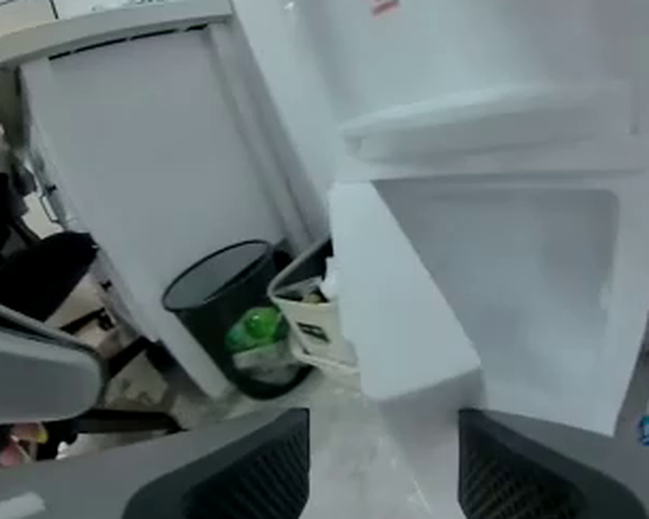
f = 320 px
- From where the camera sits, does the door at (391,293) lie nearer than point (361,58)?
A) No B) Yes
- B)
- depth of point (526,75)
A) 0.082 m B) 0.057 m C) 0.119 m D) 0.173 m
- D)
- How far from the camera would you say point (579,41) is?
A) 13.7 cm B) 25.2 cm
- A)
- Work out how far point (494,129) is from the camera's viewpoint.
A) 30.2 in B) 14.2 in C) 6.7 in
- C)
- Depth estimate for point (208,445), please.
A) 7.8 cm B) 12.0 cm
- A)
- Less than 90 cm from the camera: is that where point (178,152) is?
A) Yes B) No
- A)
